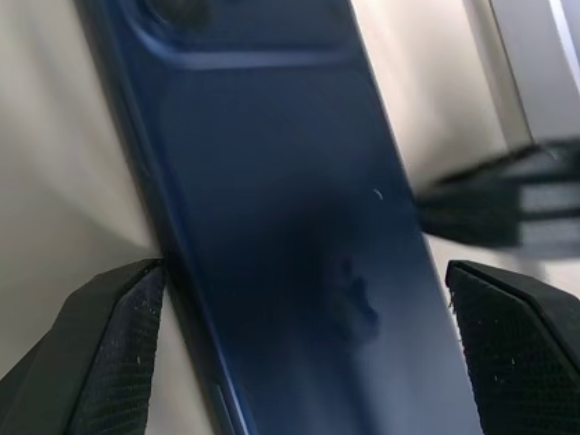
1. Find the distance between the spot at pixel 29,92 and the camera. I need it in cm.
About 8.8 cm.
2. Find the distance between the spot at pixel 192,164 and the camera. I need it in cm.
About 9.9 cm.
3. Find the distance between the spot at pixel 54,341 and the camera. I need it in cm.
About 7.0 cm.
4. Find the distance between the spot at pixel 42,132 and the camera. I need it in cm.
About 8.8 cm.
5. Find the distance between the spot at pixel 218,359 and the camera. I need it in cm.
About 9.5 cm.
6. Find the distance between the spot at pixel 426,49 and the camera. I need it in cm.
About 17.1 cm.
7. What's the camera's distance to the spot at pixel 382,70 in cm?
About 15.0 cm.
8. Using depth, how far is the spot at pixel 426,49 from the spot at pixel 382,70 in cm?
About 3.0 cm.
